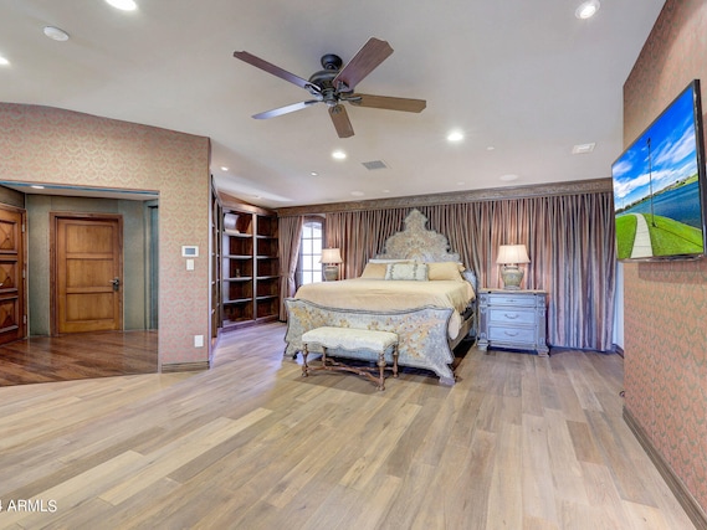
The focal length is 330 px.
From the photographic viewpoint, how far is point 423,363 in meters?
3.30

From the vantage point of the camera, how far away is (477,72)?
7.33ft

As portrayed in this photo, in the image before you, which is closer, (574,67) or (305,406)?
(574,67)

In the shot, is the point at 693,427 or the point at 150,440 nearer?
the point at 693,427

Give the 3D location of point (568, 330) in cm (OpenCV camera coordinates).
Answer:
(315, 96, 468)

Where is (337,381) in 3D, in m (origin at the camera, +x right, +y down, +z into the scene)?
(-0.15, 1.17, 3.29)

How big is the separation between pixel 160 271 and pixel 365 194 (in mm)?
3447

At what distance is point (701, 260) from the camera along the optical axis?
139cm

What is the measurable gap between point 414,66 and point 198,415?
2.97 meters

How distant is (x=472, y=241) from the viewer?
532 cm

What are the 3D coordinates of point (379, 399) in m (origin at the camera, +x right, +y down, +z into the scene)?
(0.23, 1.16, 2.84)

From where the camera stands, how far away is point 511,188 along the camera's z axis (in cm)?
500

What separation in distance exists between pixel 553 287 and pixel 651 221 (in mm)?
3551

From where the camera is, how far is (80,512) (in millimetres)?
1572

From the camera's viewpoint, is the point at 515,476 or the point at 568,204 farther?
the point at 568,204

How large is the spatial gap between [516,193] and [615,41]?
10.7 ft

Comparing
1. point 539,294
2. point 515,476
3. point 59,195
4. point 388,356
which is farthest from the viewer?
point 59,195

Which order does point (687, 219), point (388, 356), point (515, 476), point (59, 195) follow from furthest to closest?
point (59, 195)
point (388, 356)
point (515, 476)
point (687, 219)

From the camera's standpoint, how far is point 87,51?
2224mm

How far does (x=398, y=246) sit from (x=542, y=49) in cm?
404

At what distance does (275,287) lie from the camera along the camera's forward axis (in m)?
7.38

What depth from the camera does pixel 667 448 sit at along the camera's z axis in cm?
166

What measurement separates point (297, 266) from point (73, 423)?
16.5ft
